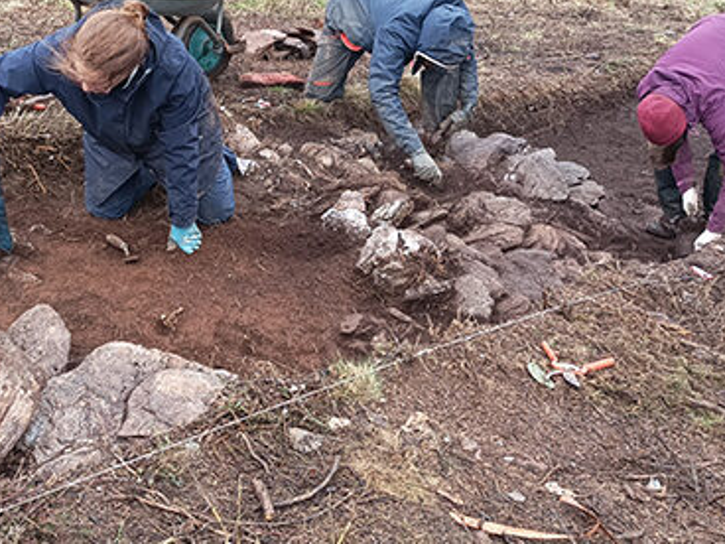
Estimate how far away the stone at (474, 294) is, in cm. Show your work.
Edges: (474, 274), (474, 320)
Actual span ≈ 20.2 cm
Span in the image = 320 - 274 = 46 px
Focal length ≈ 870 px
Distance from the camera = focal length × actual span / span in the image = 870 × 20.2 / 46 = 382.0 cm
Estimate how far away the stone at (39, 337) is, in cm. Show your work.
Edges: (24, 311), (65, 368)
Actual span ≈ 27.5 cm
Span in the image = √((65 - 24)² + (368 - 311)²) = 70 px
Distance from the camera = focal length × actual span / span in the image = 870 × 27.5 / 70 = 341.8 cm
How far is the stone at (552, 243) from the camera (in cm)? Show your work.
Edges: (526, 232), (588, 250)
Actual span ≈ 33.8 cm
Span in the image = √((588 - 526)² + (250 - 232)²) = 65 px
Distance from the camera = focal length × actual span / span in the image = 870 × 33.8 / 65 = 452.4 cm
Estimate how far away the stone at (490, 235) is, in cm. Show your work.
Edges: (468, 232), (524, 241)
Actual span ≈ 29.8 cm
Span in the image = √((524 - 468)² + (241 - 232)²) = 57 px
Distance from the camera = focal length × actual span / span in the image = 870 × 29.8 / 57 = 454.8 cm
